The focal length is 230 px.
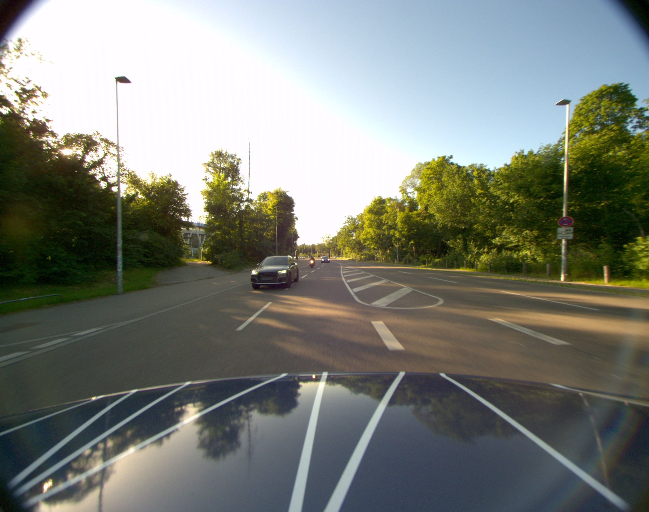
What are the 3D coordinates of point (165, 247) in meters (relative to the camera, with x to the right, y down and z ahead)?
(-16.38, -1.15, 23.36)

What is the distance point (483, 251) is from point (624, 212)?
8886 mm

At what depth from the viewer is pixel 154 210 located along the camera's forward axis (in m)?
25.4

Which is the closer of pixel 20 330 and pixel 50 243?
pixel 20 330

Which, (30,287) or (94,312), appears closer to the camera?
(94,312)

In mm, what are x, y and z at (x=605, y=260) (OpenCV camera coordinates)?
(15931, 118, 12995)

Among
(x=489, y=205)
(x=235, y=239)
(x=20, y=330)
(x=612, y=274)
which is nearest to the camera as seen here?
(x=20, y=330)

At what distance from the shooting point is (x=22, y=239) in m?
10.2

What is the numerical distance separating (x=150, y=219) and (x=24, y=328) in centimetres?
2332

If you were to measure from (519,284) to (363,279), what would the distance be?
26.4 feet

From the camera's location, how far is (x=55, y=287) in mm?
11815

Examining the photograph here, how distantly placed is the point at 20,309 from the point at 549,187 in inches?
1081

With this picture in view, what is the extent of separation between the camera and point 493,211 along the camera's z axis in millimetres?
19904

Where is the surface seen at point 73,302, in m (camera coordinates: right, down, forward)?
(-10.08, 1.74, 9.12)

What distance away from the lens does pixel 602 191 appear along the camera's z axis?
15112 mm

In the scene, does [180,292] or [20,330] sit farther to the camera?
[180,292]

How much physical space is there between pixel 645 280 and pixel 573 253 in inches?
207

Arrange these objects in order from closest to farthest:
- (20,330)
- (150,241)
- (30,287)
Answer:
(20,330) < (30,287) < (150,241)

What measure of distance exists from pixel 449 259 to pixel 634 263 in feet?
53.4

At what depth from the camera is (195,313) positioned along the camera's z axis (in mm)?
7186

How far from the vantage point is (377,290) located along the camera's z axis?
10681 mm

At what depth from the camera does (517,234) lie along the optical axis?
21.4 m

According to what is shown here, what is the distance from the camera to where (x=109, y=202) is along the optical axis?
1587cm
